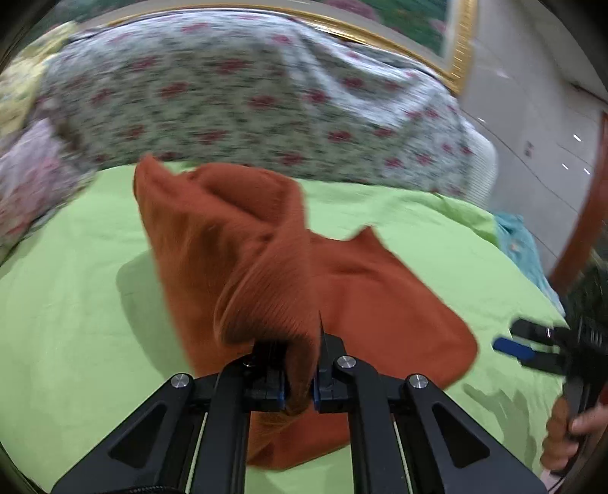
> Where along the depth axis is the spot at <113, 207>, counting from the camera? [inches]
Its depth is about 11.8 inches.
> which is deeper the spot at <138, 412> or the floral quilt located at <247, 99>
That's the floral quilt located at <247, 99>.
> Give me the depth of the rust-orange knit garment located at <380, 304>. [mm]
I'd say 268 millimetres.
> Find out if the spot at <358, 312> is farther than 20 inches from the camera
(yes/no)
no
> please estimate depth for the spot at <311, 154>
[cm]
47.7 centimetres from the camera.
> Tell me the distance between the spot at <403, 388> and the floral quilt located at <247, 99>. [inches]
Straight line: 19.1 inches.
